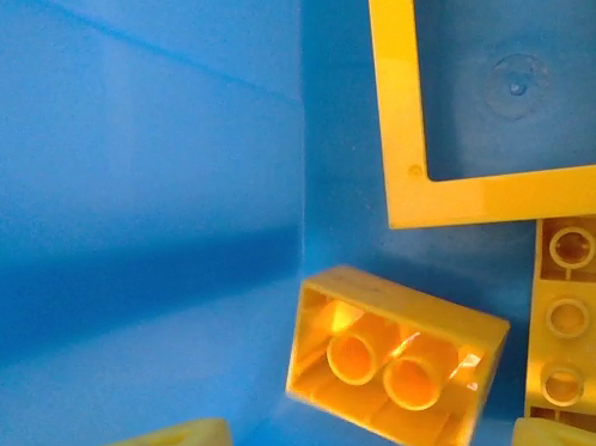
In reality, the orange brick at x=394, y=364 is 5 cm wide.
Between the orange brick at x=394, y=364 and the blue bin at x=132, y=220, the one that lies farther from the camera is the orange brick.
